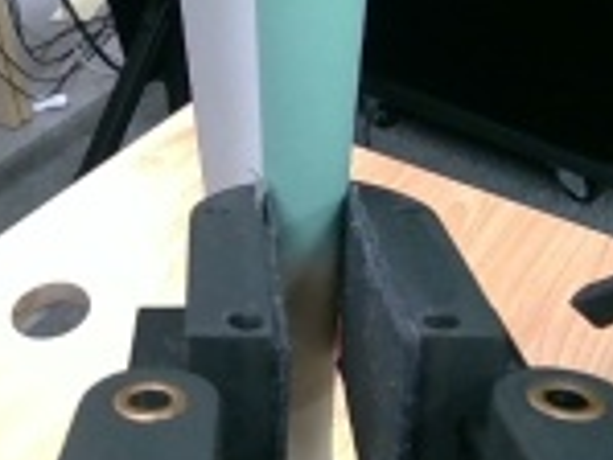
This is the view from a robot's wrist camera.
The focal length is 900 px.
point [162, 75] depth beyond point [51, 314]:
100.7 centimeters
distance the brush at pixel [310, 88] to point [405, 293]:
2.3 centimeters
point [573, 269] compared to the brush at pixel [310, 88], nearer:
The brush at pixel [310, 88]
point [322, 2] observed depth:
8.5 centimeters
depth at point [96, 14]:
190.9 centimeters
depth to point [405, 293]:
8.3 centimeters
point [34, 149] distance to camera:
168.1 centimeters
